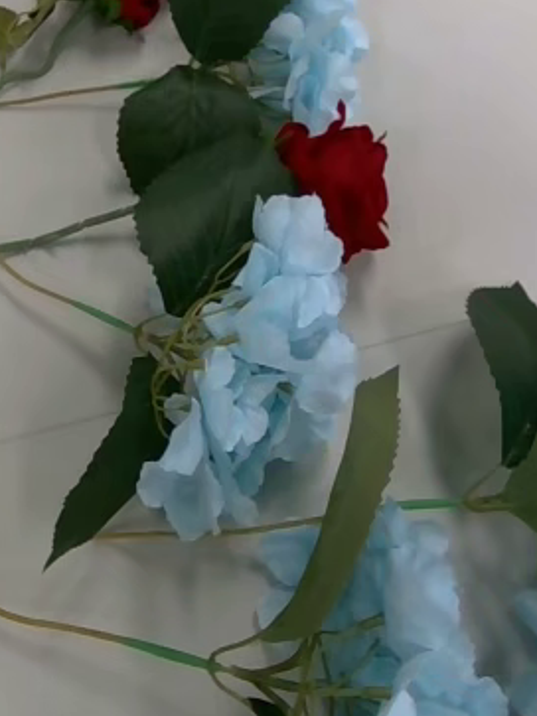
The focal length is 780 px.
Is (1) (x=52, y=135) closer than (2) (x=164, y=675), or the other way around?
(2) (x=164, y=675)

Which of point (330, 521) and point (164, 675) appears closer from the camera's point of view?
point (330, 521)

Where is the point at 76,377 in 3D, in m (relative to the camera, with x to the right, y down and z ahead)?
(-0.107, 0.011, 0.424)

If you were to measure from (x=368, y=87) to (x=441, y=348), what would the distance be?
190 mm

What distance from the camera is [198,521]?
351 mm

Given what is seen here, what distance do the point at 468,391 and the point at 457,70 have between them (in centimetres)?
22.5

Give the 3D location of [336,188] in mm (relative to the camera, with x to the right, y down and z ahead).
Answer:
(34, -86, 392)

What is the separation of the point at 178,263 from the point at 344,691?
19.4 cm

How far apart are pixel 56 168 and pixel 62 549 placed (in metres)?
0.26

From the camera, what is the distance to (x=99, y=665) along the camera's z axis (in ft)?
1.19

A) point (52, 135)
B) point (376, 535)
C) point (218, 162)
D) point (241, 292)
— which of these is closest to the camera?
point (376, 535)

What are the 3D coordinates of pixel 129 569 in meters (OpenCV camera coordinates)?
(-0.068, 0.102, 0.380)

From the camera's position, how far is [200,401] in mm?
337

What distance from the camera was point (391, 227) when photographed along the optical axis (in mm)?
454

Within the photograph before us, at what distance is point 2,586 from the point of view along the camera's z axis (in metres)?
0.38

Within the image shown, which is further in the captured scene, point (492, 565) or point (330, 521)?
point (492, 565)

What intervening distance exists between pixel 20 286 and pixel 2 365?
2.04 inches

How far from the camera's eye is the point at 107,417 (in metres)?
0.41

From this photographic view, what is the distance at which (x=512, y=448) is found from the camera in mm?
358

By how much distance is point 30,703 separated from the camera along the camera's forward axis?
1.169ft

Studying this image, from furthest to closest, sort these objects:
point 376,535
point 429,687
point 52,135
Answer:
point 52,135
point 376,535
point 429,687

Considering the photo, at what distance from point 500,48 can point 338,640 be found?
15.25 inches

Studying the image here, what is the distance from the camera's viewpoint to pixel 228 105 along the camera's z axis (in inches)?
17.45
